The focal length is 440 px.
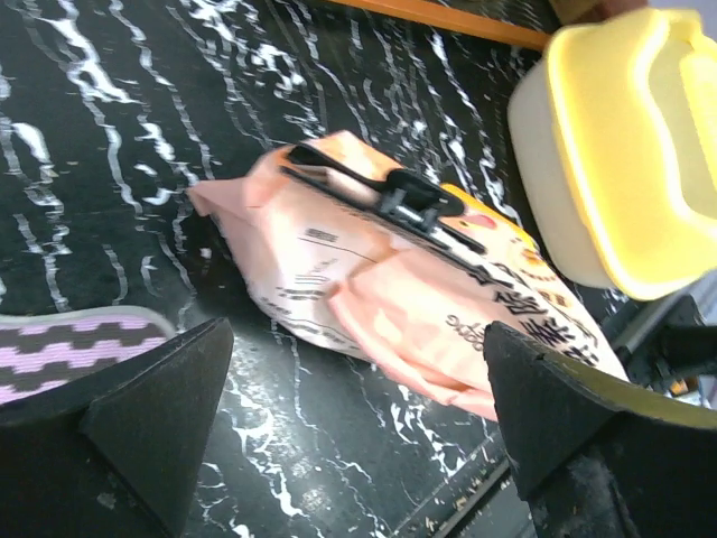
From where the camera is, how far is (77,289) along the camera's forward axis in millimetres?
265

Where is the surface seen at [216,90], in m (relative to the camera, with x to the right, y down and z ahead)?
(-0.108, -0.138, 0.328)

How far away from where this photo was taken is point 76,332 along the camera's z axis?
0.246m

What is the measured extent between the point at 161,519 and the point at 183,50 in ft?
1.064

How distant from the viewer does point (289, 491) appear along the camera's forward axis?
30.8 cm

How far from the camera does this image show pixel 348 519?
326 millimetres

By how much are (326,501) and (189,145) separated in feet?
0.913

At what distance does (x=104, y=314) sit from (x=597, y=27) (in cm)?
47.4

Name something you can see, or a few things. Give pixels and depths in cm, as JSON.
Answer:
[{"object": "black clip", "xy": [393, 196], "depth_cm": 17.1}, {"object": "bag", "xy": [381, 280], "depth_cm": 24.1}]

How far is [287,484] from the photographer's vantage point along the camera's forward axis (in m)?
0.308

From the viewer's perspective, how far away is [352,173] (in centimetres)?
17.4

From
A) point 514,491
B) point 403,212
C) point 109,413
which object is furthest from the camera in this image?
point 514,491

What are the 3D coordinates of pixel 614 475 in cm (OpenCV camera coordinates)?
(4.3, 3.4, 7.3)

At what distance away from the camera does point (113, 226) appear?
280 millimetres

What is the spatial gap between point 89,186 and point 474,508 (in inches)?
15.63

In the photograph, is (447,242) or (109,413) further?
(447,242)

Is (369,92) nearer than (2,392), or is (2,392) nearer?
(2,392)

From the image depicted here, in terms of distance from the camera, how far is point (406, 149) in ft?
1.340
